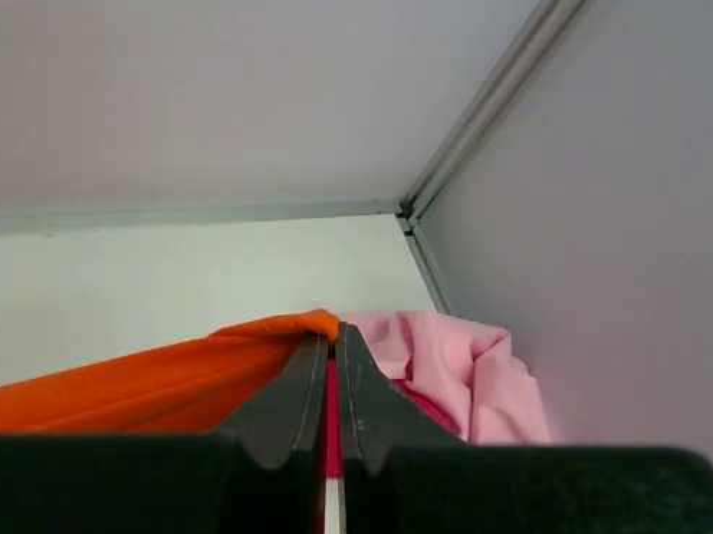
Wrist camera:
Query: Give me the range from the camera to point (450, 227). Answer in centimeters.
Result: 72.2 cm.
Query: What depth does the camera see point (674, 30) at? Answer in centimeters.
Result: 46.2 cm.
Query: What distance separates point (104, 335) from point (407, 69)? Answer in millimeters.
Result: 387 mm.
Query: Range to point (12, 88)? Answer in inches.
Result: 16.7 in.
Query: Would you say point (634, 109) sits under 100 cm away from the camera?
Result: Yes.
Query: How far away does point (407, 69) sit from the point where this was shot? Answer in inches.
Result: 22.1 in.
